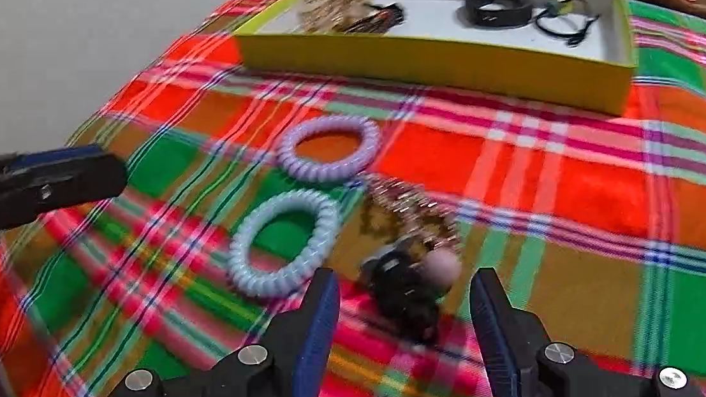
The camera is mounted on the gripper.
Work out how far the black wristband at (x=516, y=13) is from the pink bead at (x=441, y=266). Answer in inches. 8.5 inches
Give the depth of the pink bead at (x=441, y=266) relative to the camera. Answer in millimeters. 137 millimeters
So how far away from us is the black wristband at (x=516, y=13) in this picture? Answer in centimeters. 26.8 centimeters
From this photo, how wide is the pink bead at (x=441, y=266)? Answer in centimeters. 1.5 centimeters
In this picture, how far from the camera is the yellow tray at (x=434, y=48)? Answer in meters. 0.214 meters
